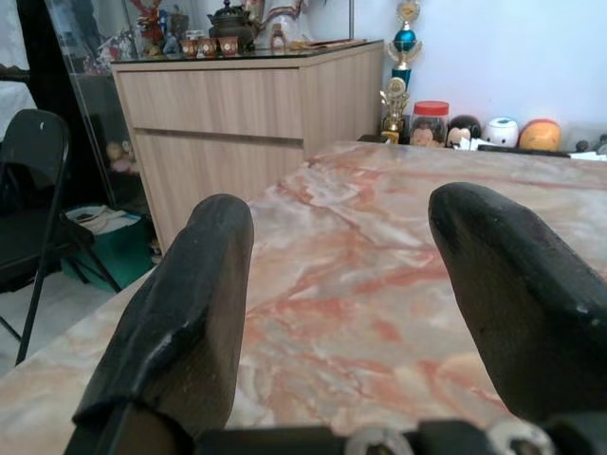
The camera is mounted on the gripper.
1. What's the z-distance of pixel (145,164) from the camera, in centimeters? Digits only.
112.7
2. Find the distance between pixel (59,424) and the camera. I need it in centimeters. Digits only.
24.9
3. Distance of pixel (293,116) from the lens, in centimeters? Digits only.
84.5
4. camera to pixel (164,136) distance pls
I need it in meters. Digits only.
1.043
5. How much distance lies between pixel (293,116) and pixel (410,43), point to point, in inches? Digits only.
22.8
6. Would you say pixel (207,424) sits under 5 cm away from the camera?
No
